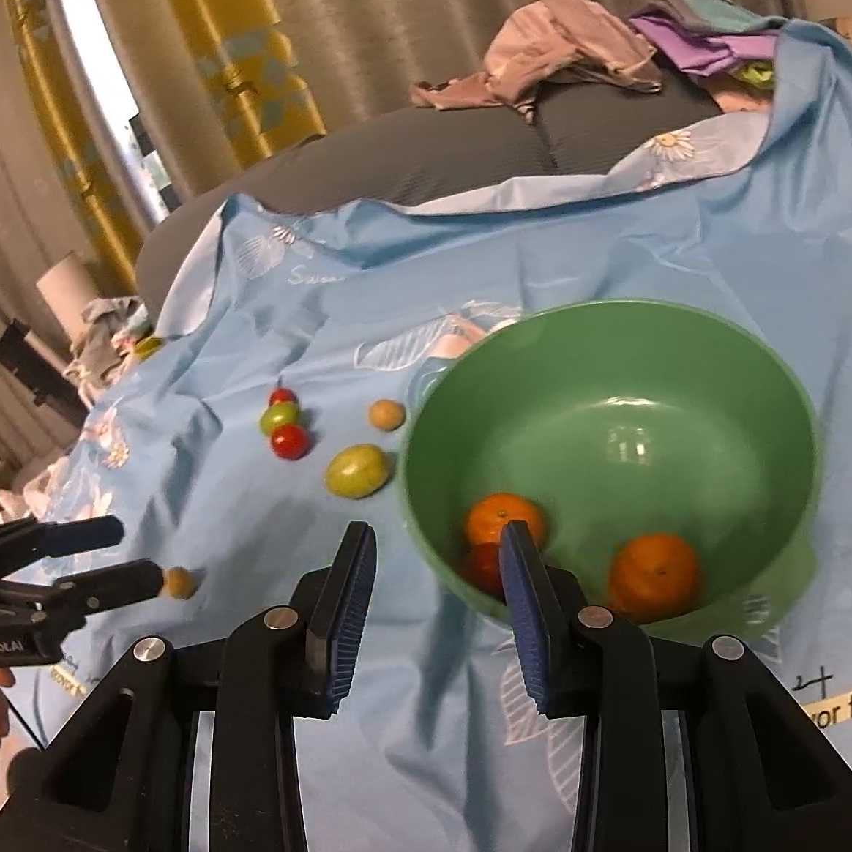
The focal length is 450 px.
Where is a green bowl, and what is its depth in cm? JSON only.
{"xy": [636, 419], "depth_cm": 27.3}
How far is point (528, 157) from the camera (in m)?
0.55
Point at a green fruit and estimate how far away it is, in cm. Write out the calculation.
Position in the image: (360, 468)
Edges: (327, 489), (385, 455)
Apparent size = sqrt((385 - 327)^2 + (489 - 455)^2) = 67 px
Physical size ≈ 4.8 cm
Depth = focal length * physical size / apparent size = 450 * 4.8 / 67 = 32.2 cm
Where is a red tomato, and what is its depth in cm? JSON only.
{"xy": [290, 441], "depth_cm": 35.8}
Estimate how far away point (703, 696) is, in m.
0.06
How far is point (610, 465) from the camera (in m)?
0.26
